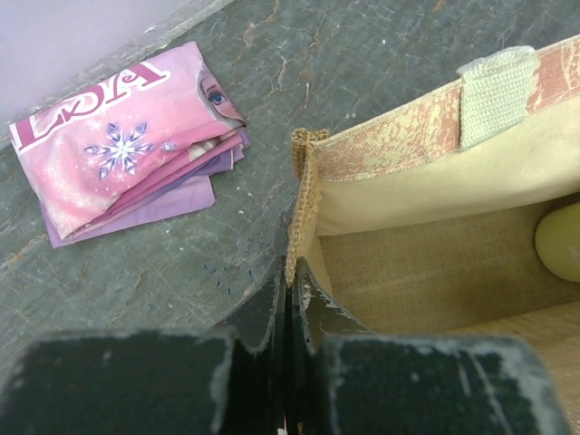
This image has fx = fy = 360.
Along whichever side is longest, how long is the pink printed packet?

Somewhere around 213 millimetres.

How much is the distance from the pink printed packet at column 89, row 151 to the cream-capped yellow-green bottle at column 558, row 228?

About 459 millimetres.

